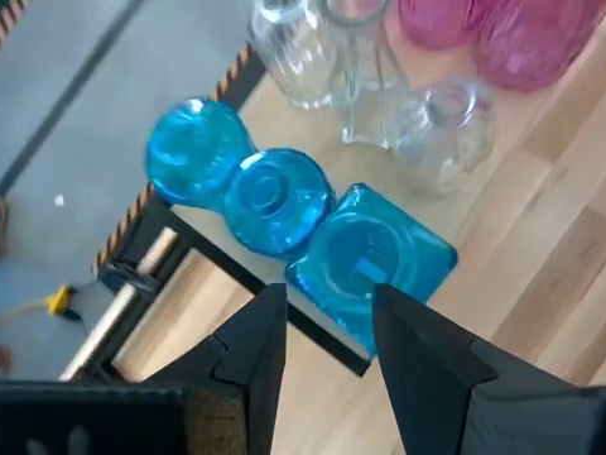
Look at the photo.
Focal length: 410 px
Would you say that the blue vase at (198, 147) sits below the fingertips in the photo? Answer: Nope.
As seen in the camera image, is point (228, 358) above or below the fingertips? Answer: Below.
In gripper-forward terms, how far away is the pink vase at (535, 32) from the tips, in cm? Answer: 18.6
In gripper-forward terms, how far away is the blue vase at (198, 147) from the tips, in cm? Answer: 14.4
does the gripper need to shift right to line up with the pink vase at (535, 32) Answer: Yep.
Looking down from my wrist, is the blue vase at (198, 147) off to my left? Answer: Yep.
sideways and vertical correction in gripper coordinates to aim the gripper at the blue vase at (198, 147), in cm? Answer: 6.9 left; 2.0 up
